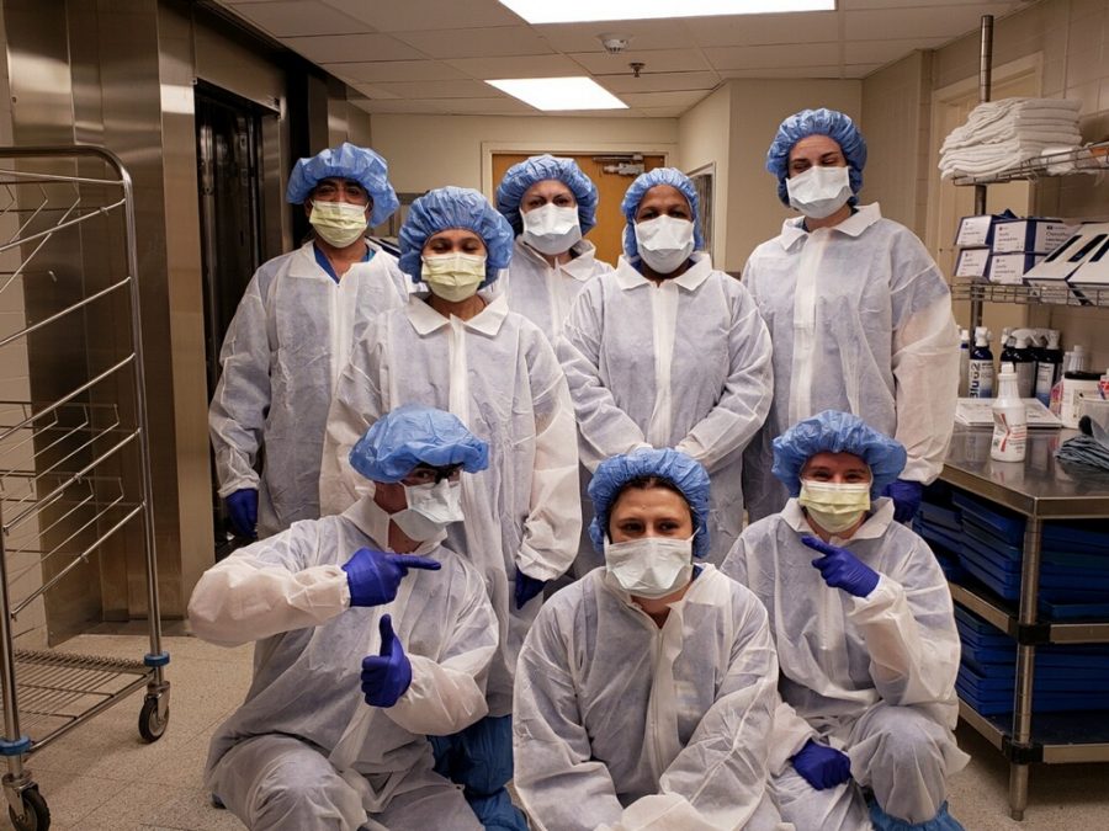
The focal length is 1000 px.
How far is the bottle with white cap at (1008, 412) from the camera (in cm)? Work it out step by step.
Endpoints: (1011, 362), (1008, 462)
Actual size ≈ 25.5 cm
Size in the image = √((1011 - 1008)² + (462 - 362)²) = 100 px
Distance = focal length × actual size / size in the image = 1000 × 25.5 / 100 = 255.0 cm
